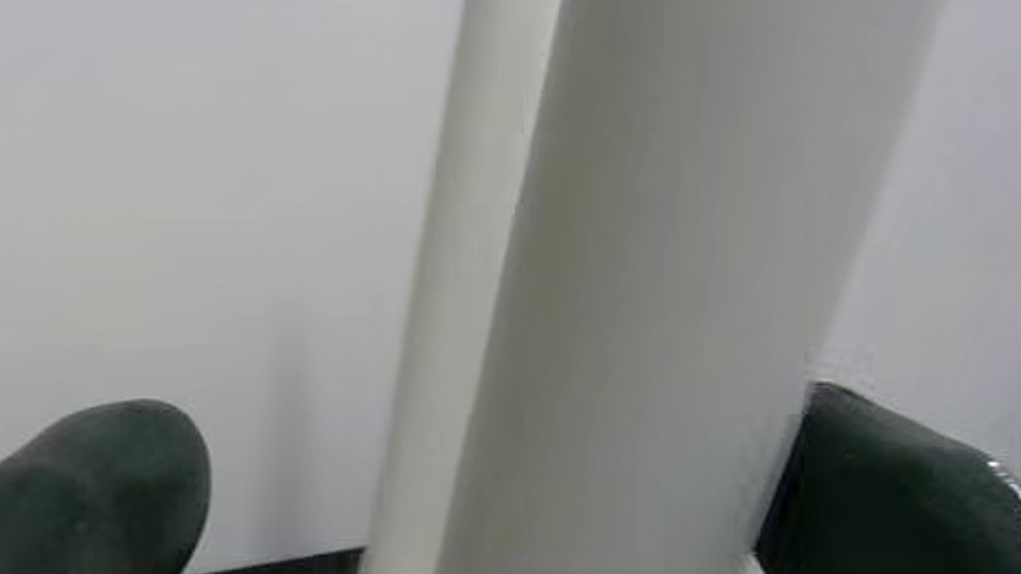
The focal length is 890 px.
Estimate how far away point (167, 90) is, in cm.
45.0
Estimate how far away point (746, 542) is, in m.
0.082
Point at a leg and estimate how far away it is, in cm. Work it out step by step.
Pixel: (669, 404)
Opposite edges: (495, 314), (797, 418)
Apparent size = √((797 - 495)² + (418 - 314)²) = 319 px
Actual size ≈ 2.8 cm
Depth = focal length × actual size / apparent size = 890 × 2.8 / 319 = 7.8 cm
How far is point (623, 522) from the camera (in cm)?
7.7
